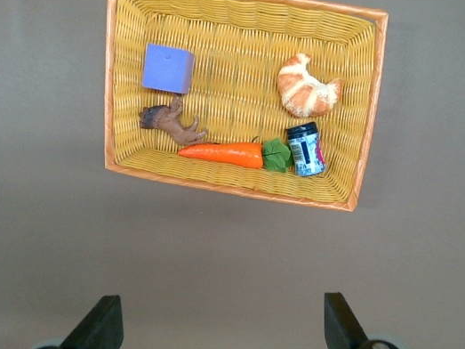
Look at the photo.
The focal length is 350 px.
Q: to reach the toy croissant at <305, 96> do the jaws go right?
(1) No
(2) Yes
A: 2
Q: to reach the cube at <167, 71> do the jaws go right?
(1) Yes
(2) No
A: 2
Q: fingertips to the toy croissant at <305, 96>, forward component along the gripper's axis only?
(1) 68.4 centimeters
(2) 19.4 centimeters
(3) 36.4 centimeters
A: 3
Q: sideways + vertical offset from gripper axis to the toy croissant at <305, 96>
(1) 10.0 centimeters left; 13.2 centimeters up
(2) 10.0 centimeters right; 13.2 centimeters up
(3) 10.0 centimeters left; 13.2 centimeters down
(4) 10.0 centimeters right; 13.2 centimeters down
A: 2
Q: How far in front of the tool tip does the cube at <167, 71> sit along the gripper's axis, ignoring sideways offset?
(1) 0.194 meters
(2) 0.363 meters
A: 2
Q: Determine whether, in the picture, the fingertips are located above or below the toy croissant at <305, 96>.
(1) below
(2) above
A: 1
